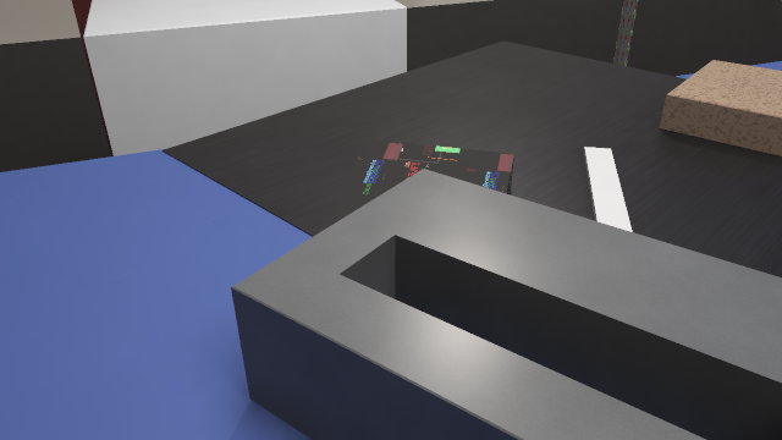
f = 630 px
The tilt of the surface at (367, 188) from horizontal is 14 deg.
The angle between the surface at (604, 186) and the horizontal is 0 deg.
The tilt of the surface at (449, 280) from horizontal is 90 deg.
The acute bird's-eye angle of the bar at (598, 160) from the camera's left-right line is 79 deg.
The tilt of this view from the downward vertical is 60 deg.
